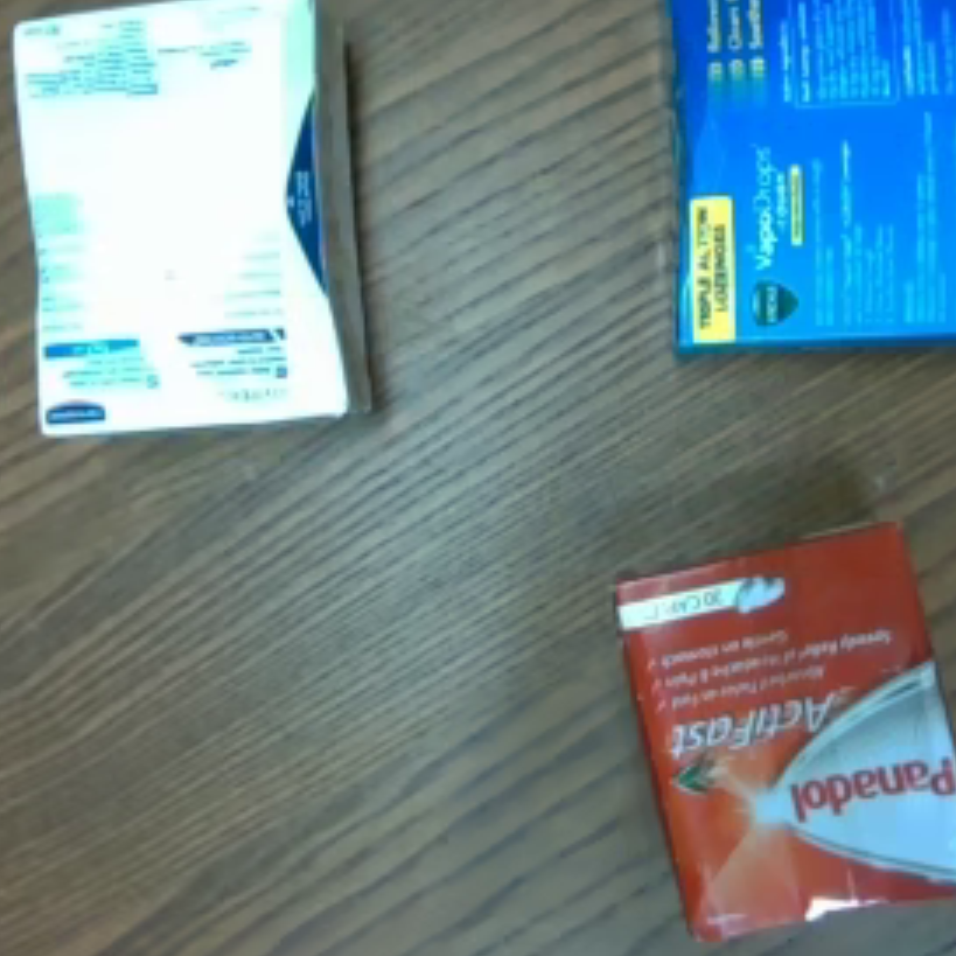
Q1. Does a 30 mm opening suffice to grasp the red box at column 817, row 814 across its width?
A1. No

